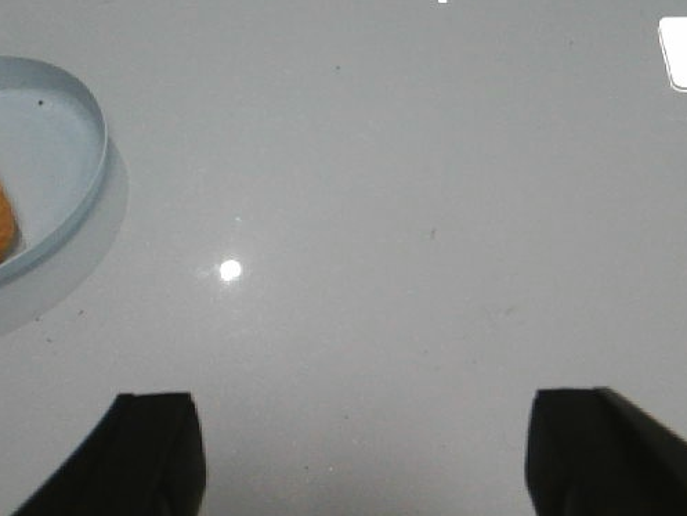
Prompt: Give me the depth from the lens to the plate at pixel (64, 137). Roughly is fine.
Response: The z-distance from the camera to the plate at pixel (64, 137) is 44 centimeters.

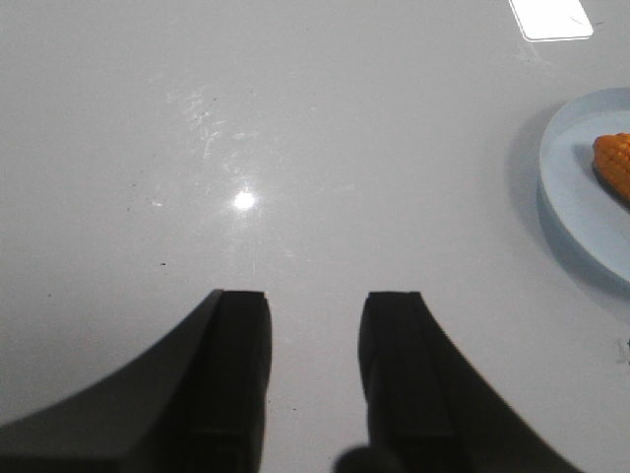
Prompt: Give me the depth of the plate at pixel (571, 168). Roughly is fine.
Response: The z-distance from the camera to the plate at pixel (571, 168) is 38 centimeters.

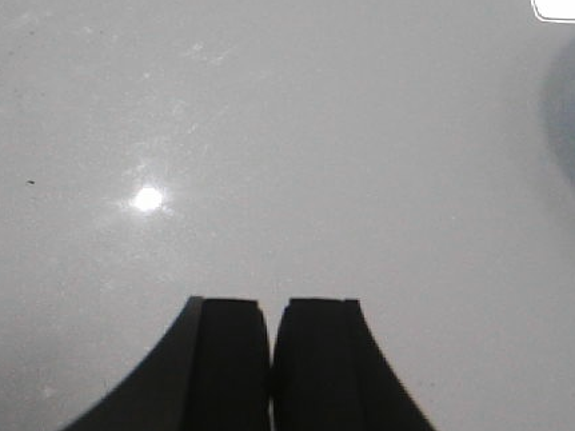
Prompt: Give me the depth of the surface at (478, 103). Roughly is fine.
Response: The z-distance from the camera to the surface at (478, 103) is 35 centimeters.

